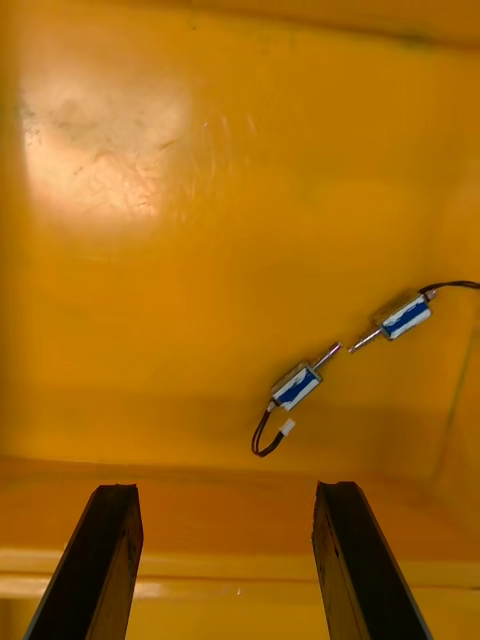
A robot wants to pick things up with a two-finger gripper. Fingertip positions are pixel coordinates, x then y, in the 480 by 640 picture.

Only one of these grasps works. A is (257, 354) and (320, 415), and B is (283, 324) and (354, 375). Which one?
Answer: A

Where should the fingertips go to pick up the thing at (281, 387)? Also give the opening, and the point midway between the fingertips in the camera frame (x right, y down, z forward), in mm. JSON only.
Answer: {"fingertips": [[275, 361], [315, 398]], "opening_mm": 37, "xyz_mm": [41, 44, 248]}

